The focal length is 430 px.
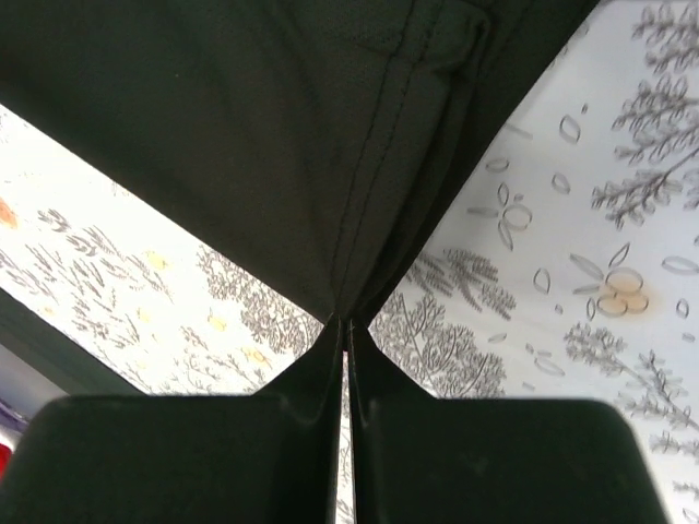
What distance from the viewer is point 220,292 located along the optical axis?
0.223 m

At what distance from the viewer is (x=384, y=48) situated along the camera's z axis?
0.122 m

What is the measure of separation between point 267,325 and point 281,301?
0.023m

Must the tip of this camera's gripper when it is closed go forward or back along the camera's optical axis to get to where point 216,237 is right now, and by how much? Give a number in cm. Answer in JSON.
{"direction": "forward", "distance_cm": 5.2}

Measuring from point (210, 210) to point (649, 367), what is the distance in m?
0.180

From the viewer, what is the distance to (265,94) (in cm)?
14.8

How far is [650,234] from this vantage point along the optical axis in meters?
0.117

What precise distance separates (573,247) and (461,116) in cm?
5.2

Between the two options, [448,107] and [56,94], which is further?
[56,94]

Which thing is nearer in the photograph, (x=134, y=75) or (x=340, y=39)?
(x=340, y=39)

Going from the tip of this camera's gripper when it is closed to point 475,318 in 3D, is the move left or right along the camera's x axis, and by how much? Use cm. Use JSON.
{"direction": "right", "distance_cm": 4.8}

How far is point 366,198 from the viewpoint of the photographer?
0.484 ft

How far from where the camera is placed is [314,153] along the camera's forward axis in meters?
0.153

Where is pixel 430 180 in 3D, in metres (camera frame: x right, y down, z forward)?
(0.025, -0.027, 0.133)

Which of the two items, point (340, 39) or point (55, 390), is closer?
point (340, 39)

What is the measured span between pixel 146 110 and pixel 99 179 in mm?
58

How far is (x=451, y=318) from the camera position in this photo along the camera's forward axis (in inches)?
6.48

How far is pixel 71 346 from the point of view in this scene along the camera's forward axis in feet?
1.206

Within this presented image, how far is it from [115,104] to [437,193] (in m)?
0.146

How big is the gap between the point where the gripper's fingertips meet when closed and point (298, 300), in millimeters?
52

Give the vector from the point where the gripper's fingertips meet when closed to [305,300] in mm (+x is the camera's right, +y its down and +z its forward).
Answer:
(-19, -4, 45)

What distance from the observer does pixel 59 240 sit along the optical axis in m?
0.270

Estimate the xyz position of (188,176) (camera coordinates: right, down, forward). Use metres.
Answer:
(-0.071, -0.040, 0.188)

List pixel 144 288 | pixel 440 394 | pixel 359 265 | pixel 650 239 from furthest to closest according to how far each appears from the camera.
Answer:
pixel 144 288 > pixel 440 394 > pixel 359 265 > pixel 650 239

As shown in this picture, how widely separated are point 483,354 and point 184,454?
152 mm

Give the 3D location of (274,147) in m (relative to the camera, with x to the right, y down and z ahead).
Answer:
(-0.028, -0.044, 0.159)

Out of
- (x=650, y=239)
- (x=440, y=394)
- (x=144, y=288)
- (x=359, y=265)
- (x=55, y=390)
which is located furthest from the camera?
(x=55, y=390)
